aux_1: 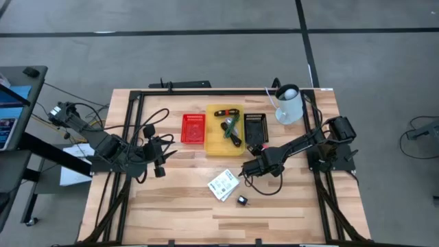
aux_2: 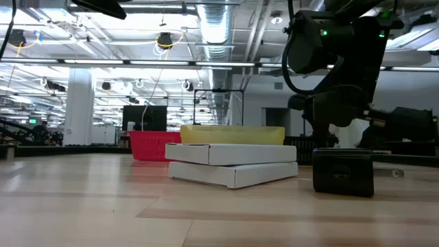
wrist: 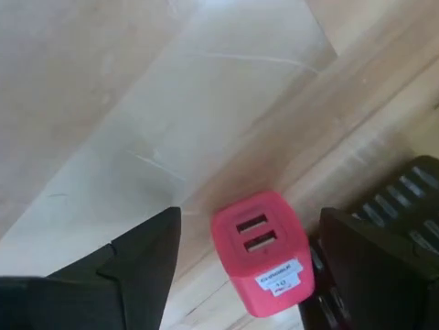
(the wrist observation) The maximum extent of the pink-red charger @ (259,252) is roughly 1.9 inches.
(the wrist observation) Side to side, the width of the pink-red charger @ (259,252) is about 1.3 inches.
